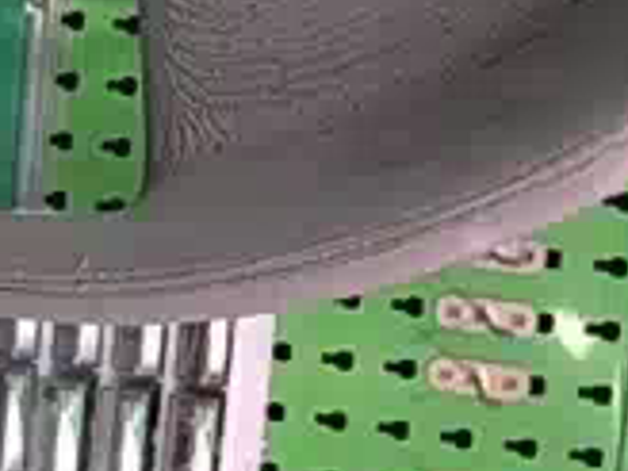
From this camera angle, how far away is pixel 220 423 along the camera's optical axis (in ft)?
1.660

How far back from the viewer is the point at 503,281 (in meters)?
0.642

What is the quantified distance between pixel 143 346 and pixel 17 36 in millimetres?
282

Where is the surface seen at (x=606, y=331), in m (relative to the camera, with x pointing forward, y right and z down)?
(0.641, 0.221, 0.072)

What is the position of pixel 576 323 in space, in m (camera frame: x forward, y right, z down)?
(0.641, 0.198, 0.066)

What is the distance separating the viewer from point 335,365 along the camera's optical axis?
0.663 m

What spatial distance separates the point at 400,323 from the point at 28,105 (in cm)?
34.4

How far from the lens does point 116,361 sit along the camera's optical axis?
515mm

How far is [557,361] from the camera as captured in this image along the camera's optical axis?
0.644 meters

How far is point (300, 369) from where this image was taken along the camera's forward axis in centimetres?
66.3

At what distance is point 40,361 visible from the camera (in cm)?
52.2

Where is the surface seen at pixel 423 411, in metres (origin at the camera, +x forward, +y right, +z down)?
(0.657, 0.084, 0.137)

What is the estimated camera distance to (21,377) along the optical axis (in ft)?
1.715

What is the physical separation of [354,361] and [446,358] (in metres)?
0.071

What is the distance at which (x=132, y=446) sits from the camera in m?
0.513
